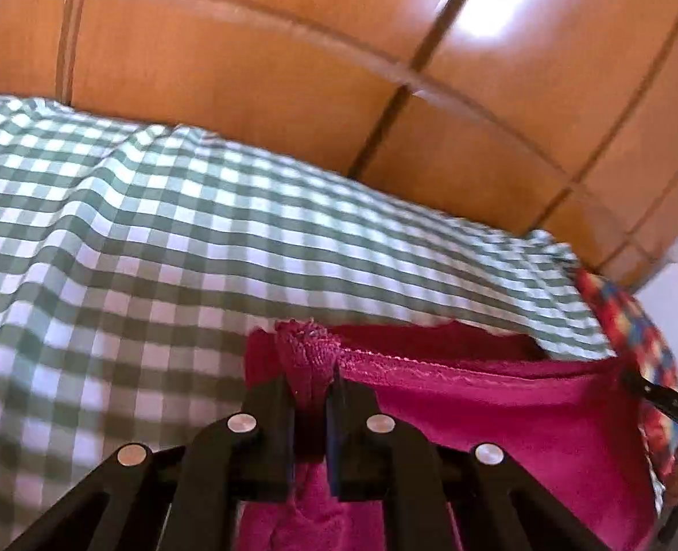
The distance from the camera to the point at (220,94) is 35 cm.
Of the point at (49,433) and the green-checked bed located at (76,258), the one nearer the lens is the point at (49,433).
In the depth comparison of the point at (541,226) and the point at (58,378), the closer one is the point at (58,378).
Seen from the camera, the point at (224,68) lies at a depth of 32 cm.
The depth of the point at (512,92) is 40 cm.
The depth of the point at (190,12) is 27 cm.
